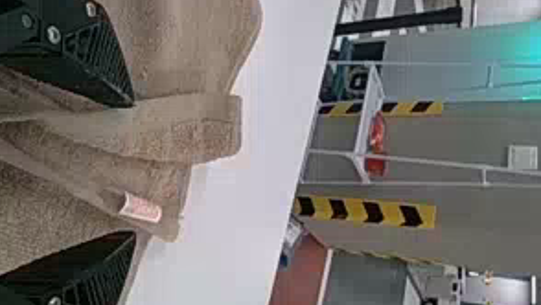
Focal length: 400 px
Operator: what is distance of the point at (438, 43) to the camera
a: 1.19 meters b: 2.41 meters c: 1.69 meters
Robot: b
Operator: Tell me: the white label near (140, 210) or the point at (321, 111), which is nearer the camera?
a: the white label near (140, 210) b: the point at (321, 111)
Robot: a
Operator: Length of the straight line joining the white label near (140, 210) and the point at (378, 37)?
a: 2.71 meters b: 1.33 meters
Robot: a
